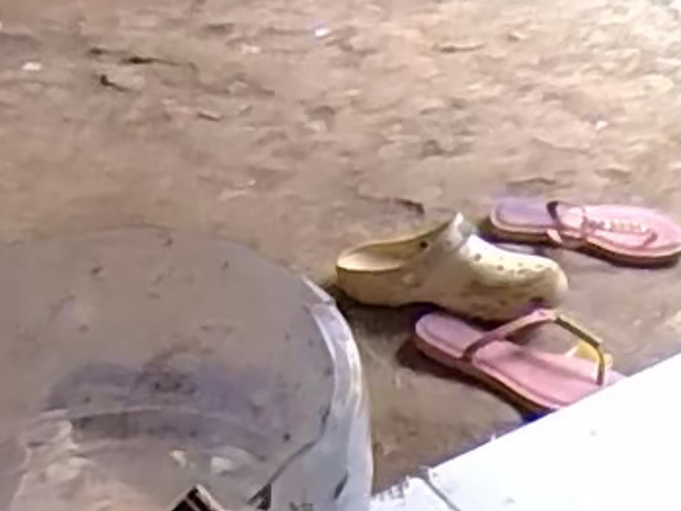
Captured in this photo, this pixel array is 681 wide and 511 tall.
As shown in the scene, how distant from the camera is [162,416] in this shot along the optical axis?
0.619 meters

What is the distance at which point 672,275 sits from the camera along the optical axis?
120.0 cm

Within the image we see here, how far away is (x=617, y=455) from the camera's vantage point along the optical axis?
83.9cm

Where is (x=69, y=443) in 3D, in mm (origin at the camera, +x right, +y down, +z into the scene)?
(-152, 107, 642)

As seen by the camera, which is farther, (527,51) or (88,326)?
(527,51)

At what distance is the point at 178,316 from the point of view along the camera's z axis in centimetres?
59.3

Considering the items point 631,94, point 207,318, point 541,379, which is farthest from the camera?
point 631,94

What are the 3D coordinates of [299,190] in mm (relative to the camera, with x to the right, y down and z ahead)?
(-50, -81, 1390)

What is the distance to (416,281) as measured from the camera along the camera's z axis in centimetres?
112.0

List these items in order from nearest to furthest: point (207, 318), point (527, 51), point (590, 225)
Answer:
1. point (207, 318)
2. point (590, 225)
3. point (527, 51)

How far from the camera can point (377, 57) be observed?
177.0 centimetres

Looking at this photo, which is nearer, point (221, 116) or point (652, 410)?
point (652, 410)

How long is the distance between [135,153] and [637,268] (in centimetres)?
66.8

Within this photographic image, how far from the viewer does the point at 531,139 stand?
4.681ft

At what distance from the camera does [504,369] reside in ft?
3.446

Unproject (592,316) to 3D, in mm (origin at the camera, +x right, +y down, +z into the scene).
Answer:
(260, 64, 1123)

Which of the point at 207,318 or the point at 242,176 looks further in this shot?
the point at 242,176

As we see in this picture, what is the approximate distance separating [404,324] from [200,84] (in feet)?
2.386

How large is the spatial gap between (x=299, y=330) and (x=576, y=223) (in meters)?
0.696

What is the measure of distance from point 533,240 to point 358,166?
0.885ft

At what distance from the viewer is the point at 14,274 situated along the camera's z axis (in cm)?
58.5

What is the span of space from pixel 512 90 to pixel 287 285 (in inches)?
43.52

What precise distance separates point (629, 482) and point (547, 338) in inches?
10.42
